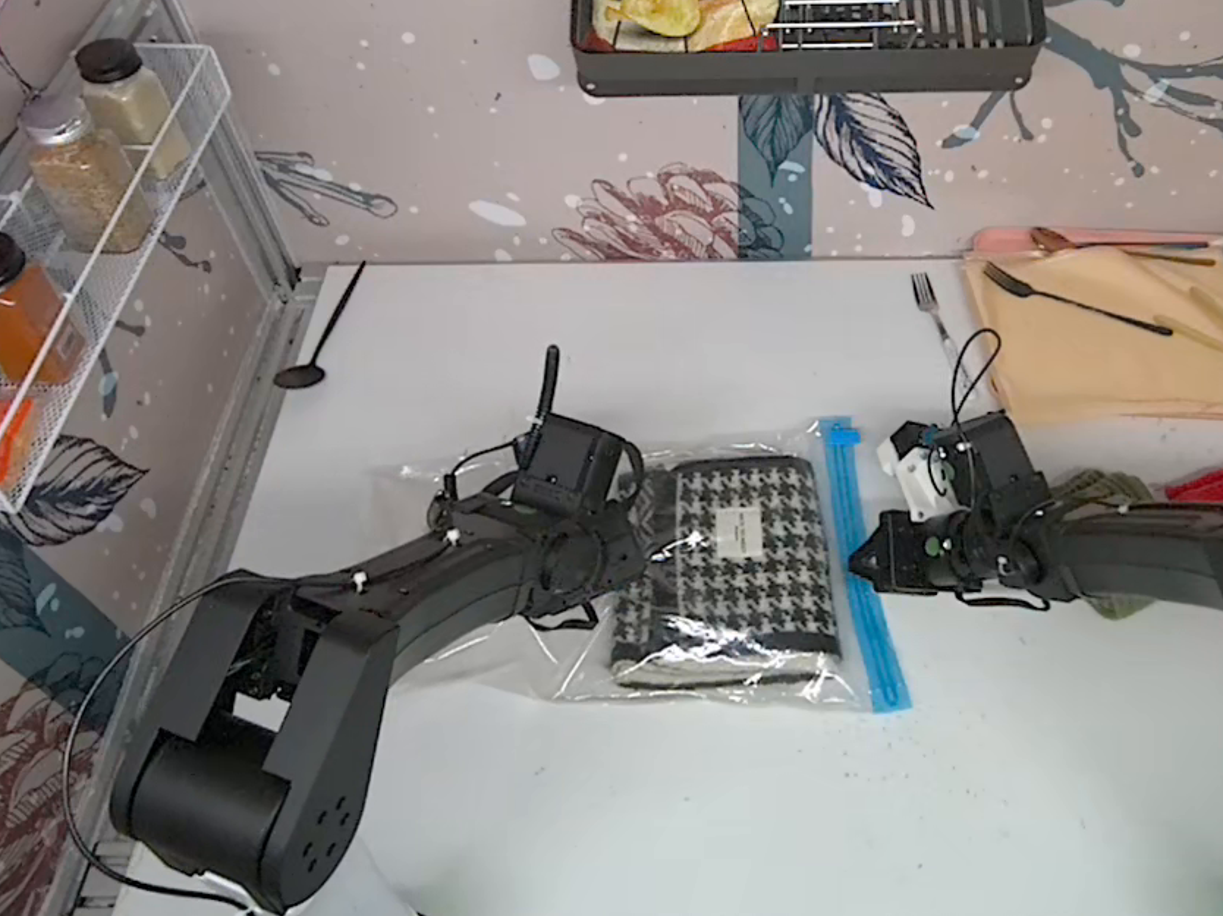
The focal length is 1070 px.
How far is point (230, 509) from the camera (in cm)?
106.1
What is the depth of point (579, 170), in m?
1.21
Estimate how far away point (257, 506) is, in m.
1.04
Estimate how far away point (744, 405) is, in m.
1.09
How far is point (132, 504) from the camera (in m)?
1.00
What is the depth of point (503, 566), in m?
0.65
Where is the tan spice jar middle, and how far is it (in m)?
(88, 179), 0.761 m
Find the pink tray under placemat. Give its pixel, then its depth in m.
(984, 248), 1.254 m
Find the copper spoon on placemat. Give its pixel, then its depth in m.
(1046, 241), 1.242 m
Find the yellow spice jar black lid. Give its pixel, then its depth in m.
(119, 95), 0.820 m
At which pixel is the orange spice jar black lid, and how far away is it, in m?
(15, 318), 0.680 m
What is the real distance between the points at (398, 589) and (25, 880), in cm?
55.3
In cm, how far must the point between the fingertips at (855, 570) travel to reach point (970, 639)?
11.9
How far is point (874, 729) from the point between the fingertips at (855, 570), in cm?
15.0
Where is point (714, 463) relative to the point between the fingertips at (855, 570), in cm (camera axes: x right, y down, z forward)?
-13.1, -9.5, 3.6
